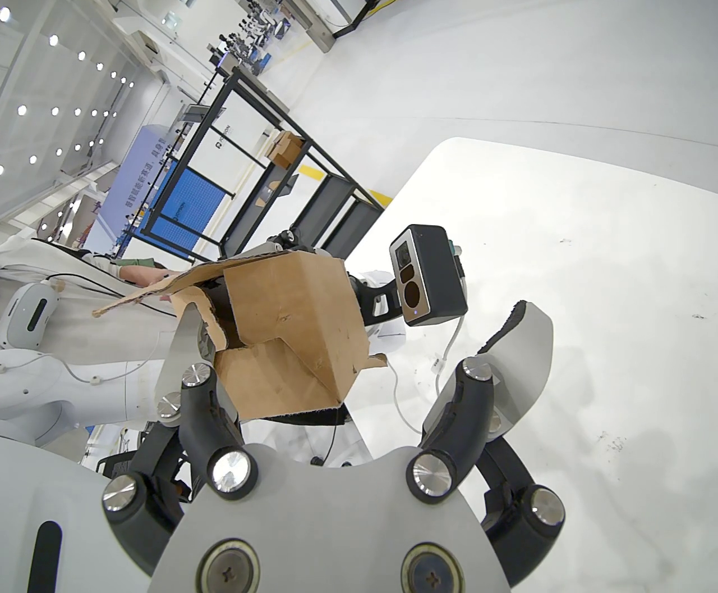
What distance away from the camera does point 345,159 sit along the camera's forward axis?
2406mm

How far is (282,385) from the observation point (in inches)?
5.36

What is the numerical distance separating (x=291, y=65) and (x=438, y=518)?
549.4cm

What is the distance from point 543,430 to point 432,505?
379 millimetres

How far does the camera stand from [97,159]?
189.45 inches

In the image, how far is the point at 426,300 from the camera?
170 millimetres

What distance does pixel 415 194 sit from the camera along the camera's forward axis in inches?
25.40

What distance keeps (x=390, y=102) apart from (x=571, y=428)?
2606mm

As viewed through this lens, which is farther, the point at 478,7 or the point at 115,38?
the point at 115,38

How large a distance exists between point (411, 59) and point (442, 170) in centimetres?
242.6

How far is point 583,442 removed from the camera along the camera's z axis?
11.22 inches

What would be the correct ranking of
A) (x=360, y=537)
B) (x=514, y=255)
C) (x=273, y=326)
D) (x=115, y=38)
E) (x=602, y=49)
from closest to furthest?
(x=360, y=537) → (x=273, y=326) → (x=514, y=255) → (x=602, y=49) → (x=115, y=38)

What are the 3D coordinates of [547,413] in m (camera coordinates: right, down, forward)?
(0.262, 0.159, 0.321)

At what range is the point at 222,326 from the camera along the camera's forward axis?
14.3 centimetres

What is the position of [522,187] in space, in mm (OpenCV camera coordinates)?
(320, -177, 454)

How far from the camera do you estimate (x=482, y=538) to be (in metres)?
0.048

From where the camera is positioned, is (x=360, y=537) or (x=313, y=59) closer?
(x=360, y=537)
